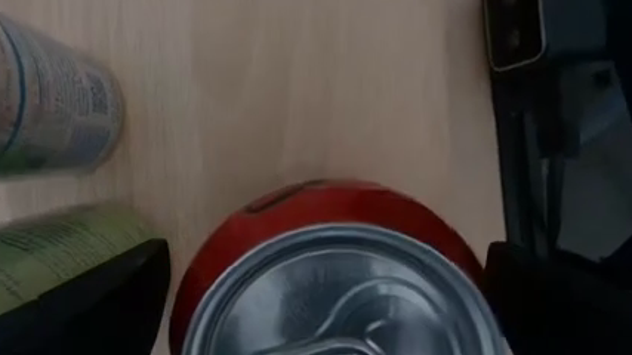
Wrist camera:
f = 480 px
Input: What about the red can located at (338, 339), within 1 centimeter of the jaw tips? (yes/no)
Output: no
